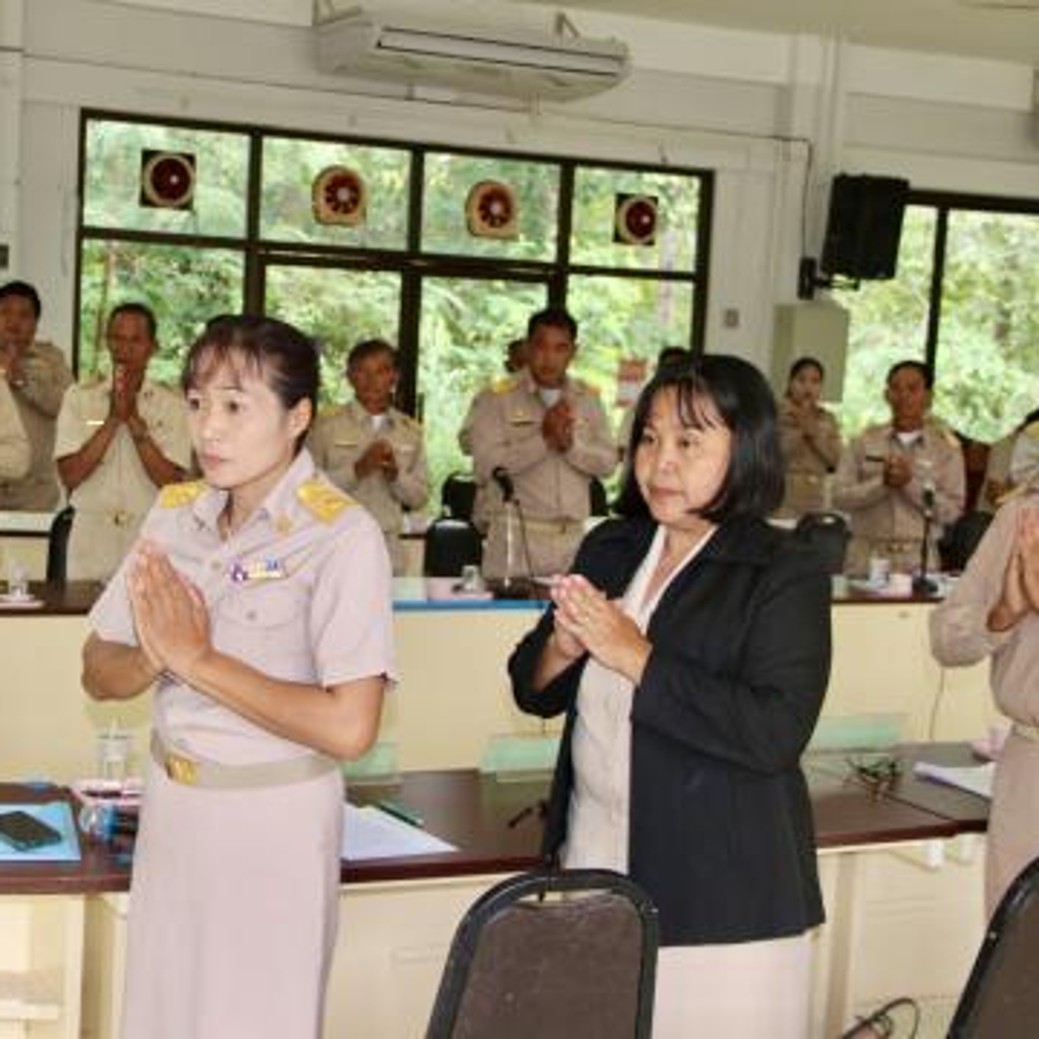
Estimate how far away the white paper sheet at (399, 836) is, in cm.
254.9
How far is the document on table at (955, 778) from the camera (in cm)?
313.9
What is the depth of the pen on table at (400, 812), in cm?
271.6
